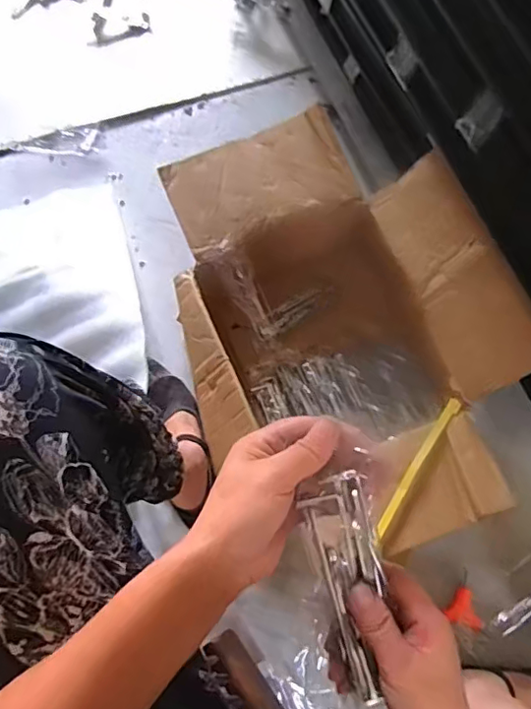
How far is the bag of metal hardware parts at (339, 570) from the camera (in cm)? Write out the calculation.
Endpoints: (327, 474), (381, 702)
Actual size ≈ 15.9 cm
Size in the image = √((381 − 327)² + (702 − 474)²) = 234 px
Focal length ≈ 570 px
Distance from the camera = focal length × actual size / size in the image = 570 × 15.9 / 234 = 38.7 cm
